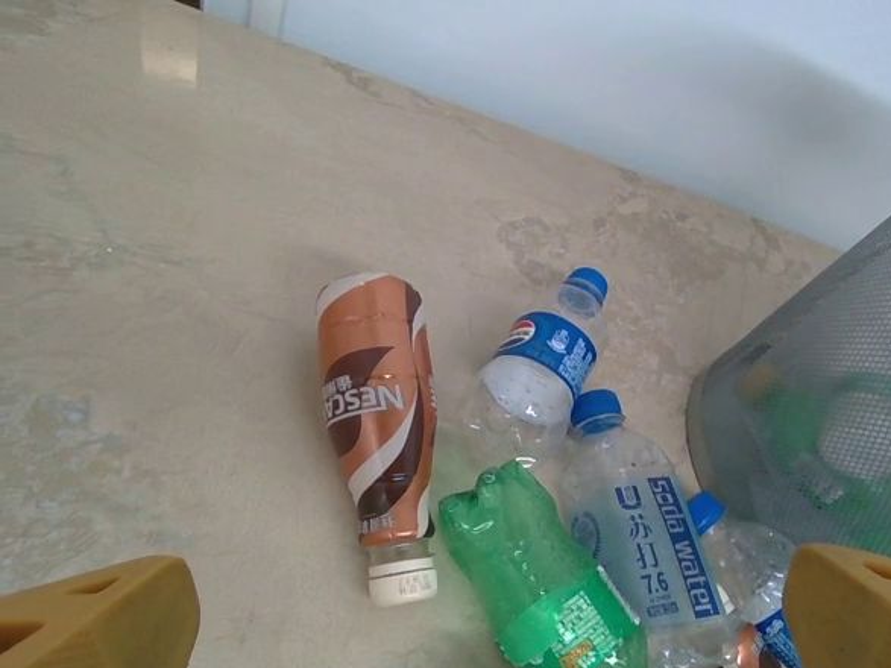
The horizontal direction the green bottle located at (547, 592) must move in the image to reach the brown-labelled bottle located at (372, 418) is left.
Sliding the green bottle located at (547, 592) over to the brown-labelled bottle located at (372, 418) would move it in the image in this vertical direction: up.
